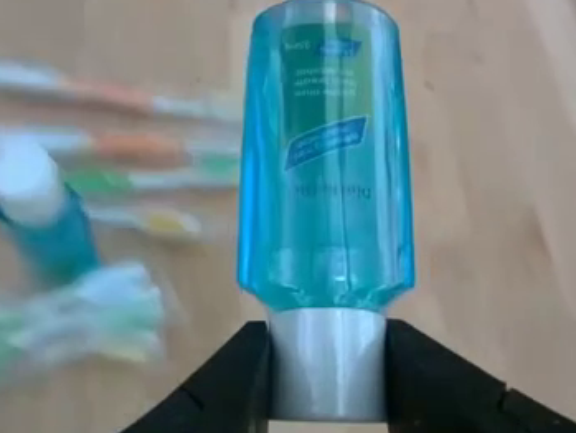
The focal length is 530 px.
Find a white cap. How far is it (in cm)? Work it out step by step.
Position in the image: (28, 192)
Opposite edges: (10, 145), (41, 223)
Size in pixels = √((41 - 10)² + (223 - 145)²) = 84 px
Real size ≈ 2.9 cm
Distance from the camera = focal length · real size / size in pixels = 530 · 2.9 / 84 = 18.3 cm
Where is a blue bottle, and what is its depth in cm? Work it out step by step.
Position in the image: (325, 261)
Opposite edges: (241, 209), (410, 209)
Size in pixels = 410 - 241 = 169 px
Real size ≈ 3.4 cm
Distance from the camera = focal length · real size / size in pixels = 530 · 3.4 / 169 = 10.7 cm
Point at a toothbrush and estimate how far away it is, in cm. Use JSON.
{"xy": [73, 142], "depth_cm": 28.6}
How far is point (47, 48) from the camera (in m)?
0.313
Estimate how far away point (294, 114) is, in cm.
10.7
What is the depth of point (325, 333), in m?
0.095
